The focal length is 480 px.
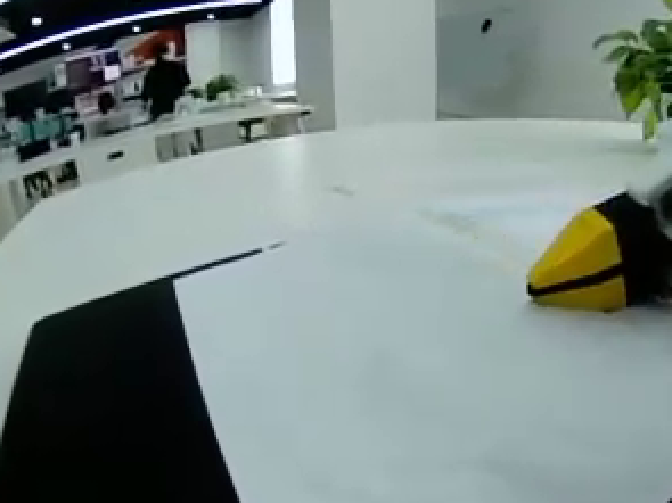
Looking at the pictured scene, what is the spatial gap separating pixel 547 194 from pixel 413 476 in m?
0.368

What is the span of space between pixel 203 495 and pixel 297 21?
3357mm

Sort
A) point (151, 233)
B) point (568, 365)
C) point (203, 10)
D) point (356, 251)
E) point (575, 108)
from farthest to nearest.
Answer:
point (203, 10) → point (575, 108) → point (151, 233) → point (356, 251) → point (568, 365)

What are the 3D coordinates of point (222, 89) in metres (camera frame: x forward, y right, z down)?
(5.298, -1.356, -1.914)

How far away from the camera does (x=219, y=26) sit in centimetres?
653.2

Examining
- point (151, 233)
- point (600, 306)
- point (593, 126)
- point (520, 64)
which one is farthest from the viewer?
point (520, 64)

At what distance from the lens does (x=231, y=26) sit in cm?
661.1

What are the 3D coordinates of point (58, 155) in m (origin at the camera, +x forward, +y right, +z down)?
(2.267, -1.512, -0.584)

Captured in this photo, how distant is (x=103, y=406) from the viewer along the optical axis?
0.656 ft

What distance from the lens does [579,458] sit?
132 mm

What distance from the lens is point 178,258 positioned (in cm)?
37.4

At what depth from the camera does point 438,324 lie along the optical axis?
0.735 ft

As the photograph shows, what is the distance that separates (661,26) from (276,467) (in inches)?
38.44

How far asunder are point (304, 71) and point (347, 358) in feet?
10.269

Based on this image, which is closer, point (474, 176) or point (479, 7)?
point (474, 176)

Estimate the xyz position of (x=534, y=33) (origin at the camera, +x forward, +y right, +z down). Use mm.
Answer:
(2859, 1260, -1567)

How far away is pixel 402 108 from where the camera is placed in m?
2.998

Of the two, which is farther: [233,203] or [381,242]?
[233,203]

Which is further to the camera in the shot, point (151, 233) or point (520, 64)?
point (520, 64)

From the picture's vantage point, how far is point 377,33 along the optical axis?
2.760 meters

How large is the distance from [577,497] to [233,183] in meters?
0.573

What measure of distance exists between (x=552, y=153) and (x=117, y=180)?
2.544 ft

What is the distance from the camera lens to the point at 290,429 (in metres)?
0.171
